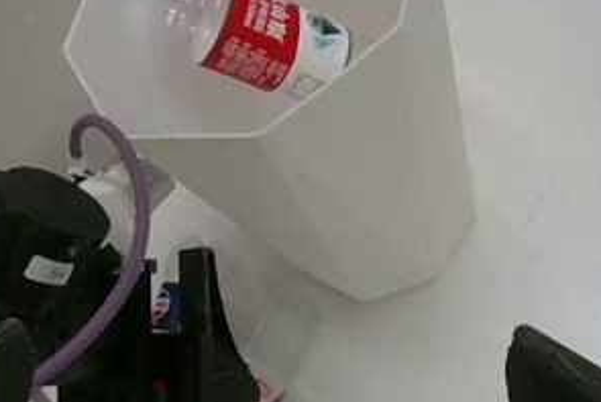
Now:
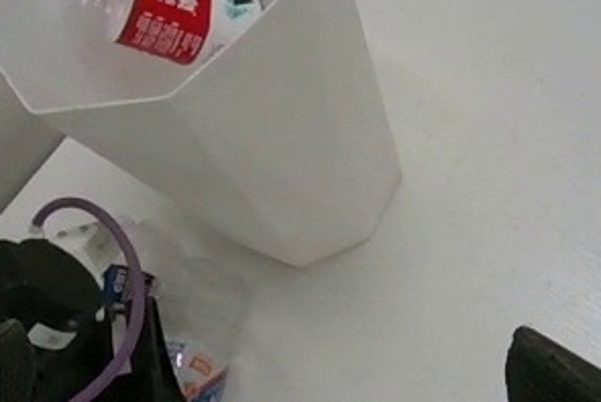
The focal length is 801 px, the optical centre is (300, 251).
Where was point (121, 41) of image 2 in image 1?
[205, 64]
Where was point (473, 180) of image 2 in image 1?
[554, 222]
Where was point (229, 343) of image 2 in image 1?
[290, 367]
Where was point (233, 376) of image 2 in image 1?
[289, 400]
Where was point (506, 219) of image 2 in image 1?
[587, 265]
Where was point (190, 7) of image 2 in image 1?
[278, 34]
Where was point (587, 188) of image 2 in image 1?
out of view
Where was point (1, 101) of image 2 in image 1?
[72, 111]
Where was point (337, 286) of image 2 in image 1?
[406, 322]
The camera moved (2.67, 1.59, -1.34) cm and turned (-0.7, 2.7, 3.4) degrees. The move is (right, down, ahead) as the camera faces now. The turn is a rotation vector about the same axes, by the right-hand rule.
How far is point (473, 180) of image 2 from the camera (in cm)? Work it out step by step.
In image 1: (554, 222)
Lens distortion: small
Corrected for the turn = (554, 222) rotated by (0.7, -2.7, -3.4) degrees = (511, 199)
Parallax in x = 511 - 473 = 38 px
Pixels from centre = 511 - 300 = 211 px
Depth = (focal length * move right - pixels from centre * move ahead) / parallax = (801 * 2.67 - 211 * (-1.34)) / 38 = (2138.67 - (-282.74)) / 38 = 2421.41 / 38 = 63.7 cm
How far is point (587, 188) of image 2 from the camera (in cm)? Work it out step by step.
In image 1: out of view, so can't triangulate
Estimated depth ≈ 60.3 cm
